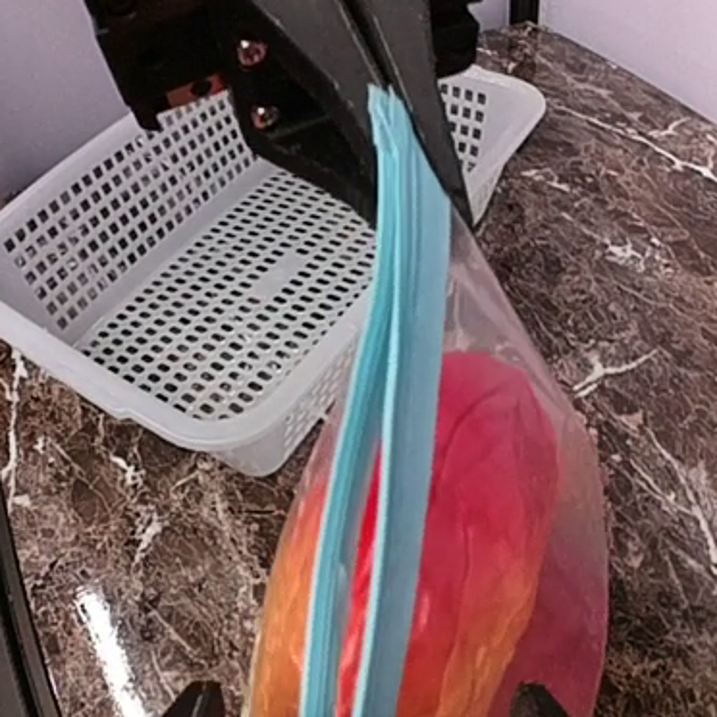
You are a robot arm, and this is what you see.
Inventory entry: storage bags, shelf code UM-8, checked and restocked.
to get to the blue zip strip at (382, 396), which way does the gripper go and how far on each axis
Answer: 0cm right, 4cm up and 3cm forward
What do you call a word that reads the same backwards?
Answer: A palindrome
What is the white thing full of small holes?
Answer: A plastic basket
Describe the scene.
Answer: A black gripper holds a clear bag with a blue zip closure and red and orange contents. Behind it, an empty white plastic basket sits on a brown marble-patterned surface with pale veins. A pale wall is visible at the back.
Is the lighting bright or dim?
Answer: Bright
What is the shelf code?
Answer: The shelf code is UM-8.
